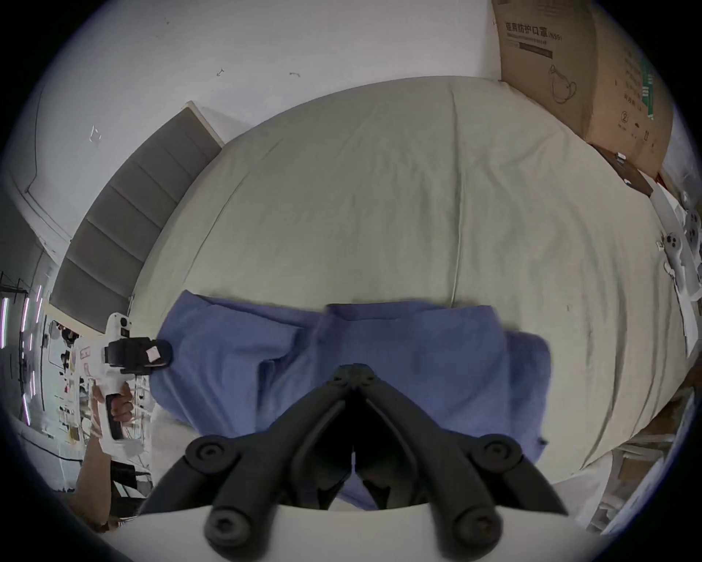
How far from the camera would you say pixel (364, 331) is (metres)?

~0.179 m

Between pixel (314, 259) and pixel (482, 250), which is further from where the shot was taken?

pixel (314, 259)

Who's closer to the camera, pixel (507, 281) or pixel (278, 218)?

pixel (507, 281)

